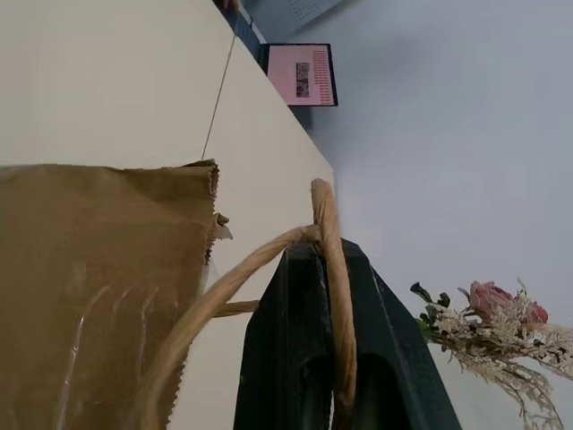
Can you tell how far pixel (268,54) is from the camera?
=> 36.3 in
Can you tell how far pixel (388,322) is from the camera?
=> 2.5 in
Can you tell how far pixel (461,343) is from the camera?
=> 14.7 in
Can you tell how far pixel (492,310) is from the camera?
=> 14.1 in
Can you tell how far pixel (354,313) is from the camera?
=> 2.5 in
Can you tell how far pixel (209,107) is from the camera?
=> 18.3 in
